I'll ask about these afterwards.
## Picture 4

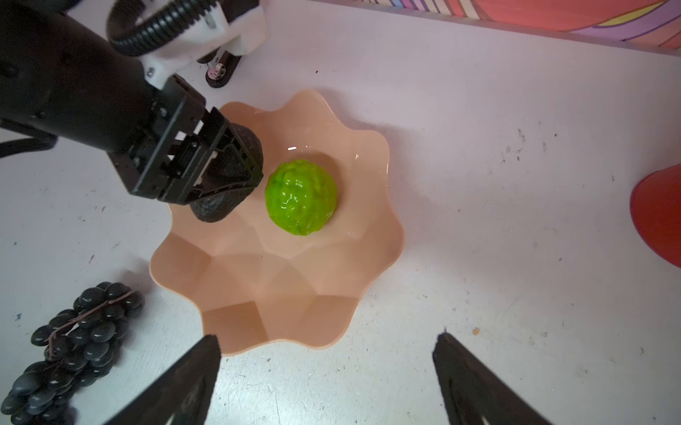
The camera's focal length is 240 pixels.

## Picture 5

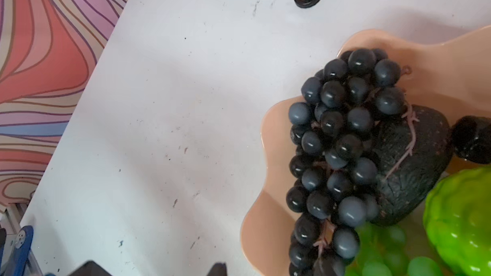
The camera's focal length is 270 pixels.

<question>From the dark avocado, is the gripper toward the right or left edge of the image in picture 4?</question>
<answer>Right</answer>
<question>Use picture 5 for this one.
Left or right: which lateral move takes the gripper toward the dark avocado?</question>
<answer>Right</answer>
